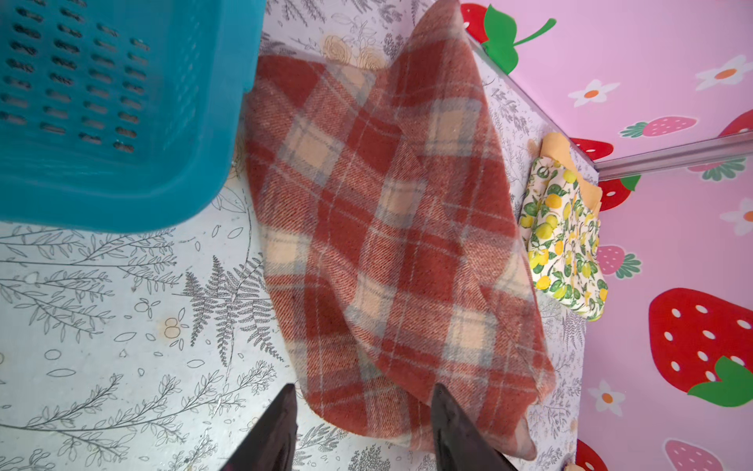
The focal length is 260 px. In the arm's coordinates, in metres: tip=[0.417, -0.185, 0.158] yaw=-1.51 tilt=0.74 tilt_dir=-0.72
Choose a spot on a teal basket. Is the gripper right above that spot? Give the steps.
Teal basket: at (126, 79)
Where the gripper would land: (267, 318)
Gap right in the image: about -0.089 m
Gap up in the image: about 0.154 m
Image right, in the arm's axes = (cos(yaw), sin(yaw)) = (cos(-1.51), sin(-1.51)) = (0.061, -0.998)
Image up, in the arm's axes = (-sin(yaw), cos(yaw)) = (0.998, 0.061)
Move = gap right * image right + gap up * image up = -0.089 * (0.061, -0.998) + 0.154 * (0.998, 0.061) = (0.148, 0.098) m
Target = tip + move = (0.417, -0.185) + (0.148, 0.098) = (0.565, -0.087) m
Length of the move = sqrt(0.148^2 + 0.098^2) = 0.178 m
Lined up (within 0.02 m)? 0.178 >= 0.02, so no
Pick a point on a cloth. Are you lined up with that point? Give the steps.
Cloth: at (398, 275)
Where the gripper would land: (267, 318)
Gap right in the image: about 0.102 m
Gap up in the image: about 0.031 m
Image right, in the arm's axes = (cos(yaw), sin(yaw)) = (cos(-1.51), sin(-1.51)) = (0.061, -0.998)
Image up, in the arm's axes = (-sin(yaw), cos(yaw)) = (0.998, 0.061)
Move = gap right * image right + gap up * image up = 0.102 * (0.061, -0.998) + 0.031 * (0.998, 0.061) = (0.037, -0.100) m
Target = tip + move = (0.417, -0.185) + (0.037, -0.100) = (0.454, -0.285) m
Length of the move = sqrt(0.037^2 + (-0.100)^2) = 0.107 m
Lined up (within 0.02 m)? 0.107 >= 0.02, so no
